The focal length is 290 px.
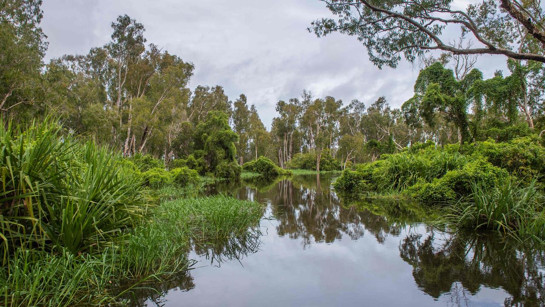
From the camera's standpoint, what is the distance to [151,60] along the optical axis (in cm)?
3002

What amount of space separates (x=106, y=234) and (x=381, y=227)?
5786 mm

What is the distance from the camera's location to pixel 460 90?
66.4 feet

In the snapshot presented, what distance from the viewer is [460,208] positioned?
6957mm

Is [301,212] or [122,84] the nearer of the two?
[301,212]

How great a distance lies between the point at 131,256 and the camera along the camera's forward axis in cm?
380

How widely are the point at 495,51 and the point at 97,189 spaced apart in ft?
33.6

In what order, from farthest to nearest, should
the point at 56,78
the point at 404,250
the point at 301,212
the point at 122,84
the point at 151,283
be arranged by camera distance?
1. the point at 122,84
2. the point at 56,78
3. the point at 301,212
4. the point at 404,250
5. the point at 151,283

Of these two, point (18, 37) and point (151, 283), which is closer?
point (151, 283)

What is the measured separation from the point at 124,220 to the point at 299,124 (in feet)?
150

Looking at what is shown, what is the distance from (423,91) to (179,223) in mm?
19419

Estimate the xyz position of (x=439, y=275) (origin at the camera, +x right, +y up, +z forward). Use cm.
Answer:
(230, -168, 406)

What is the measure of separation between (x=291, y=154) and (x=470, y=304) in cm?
4827

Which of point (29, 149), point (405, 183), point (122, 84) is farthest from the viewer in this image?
point (122, 84)

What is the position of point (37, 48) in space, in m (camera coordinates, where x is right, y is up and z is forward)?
(-16.62, 7.43, 20.83)

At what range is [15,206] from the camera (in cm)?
282

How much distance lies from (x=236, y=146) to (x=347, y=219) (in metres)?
40.5

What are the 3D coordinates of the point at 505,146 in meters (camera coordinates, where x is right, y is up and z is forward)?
(7.84, 0.25, 9.91)

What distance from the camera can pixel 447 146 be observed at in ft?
52.5

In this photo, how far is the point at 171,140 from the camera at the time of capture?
3575 cm

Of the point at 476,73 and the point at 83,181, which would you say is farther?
the point at 476,73

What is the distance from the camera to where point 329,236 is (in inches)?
257

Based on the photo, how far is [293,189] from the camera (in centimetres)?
1805
